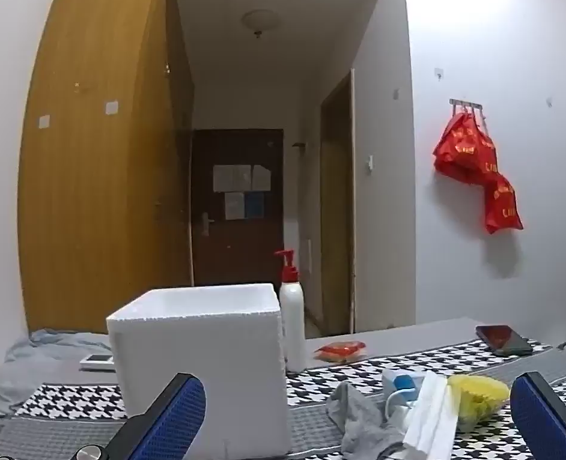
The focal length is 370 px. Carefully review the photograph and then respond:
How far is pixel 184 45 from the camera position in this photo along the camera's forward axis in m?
2.874

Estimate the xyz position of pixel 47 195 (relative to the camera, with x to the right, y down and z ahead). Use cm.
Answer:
(-108.9, -18.2, 144.3)

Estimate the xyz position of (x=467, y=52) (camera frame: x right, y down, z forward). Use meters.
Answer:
(0.914, -0.974, 1.621)

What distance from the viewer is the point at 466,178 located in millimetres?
1555

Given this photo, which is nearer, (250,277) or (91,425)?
(91,425)

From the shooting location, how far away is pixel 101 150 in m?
1.482

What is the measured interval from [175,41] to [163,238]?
1.421 meters

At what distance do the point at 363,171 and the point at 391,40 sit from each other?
823mm

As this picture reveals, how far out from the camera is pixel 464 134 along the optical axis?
1.525 m

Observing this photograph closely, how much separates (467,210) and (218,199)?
2961 millimetres

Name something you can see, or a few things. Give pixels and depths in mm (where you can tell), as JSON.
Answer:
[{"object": "yellow sponge-like mesh", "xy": [480, 393]}, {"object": "white styrofoam box", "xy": [204, 366], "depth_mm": 333}, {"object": "grey sock", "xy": [362, 426], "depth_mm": 340}, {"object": "white foam sheet", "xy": [432, 417], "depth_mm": 330}]

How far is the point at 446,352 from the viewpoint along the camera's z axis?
1.970 ft

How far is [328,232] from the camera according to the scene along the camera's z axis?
313.9cm

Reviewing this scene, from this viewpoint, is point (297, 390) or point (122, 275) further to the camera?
point (122, 275)

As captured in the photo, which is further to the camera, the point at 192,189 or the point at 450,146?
the point at 192,189

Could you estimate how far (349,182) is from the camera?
8.461 ft

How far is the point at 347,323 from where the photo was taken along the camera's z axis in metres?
3.075

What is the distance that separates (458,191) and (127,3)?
1.893 metres
